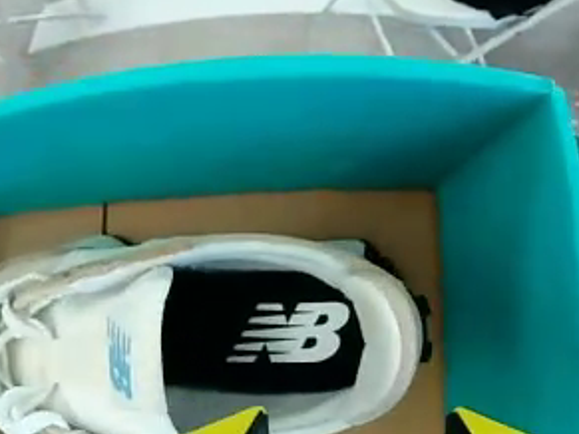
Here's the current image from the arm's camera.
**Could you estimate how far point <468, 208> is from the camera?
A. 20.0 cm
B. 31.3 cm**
A

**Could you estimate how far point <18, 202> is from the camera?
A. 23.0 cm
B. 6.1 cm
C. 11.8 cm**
A

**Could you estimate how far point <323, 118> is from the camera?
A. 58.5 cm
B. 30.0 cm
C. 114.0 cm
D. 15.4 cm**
D

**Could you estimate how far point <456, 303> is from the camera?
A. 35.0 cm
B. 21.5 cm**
B

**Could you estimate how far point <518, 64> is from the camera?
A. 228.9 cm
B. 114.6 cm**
B

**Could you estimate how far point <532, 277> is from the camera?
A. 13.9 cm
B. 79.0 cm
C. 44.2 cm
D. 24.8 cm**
A

